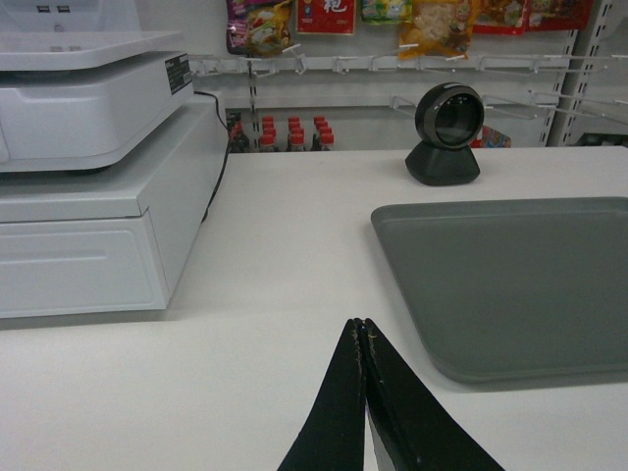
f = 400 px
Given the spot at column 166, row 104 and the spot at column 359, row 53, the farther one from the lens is the spot at column 359, row 53.
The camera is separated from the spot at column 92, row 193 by 26.8 cm.
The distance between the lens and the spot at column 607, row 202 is 48.7 cm.
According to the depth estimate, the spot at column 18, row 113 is 24.3 cm from the camera.
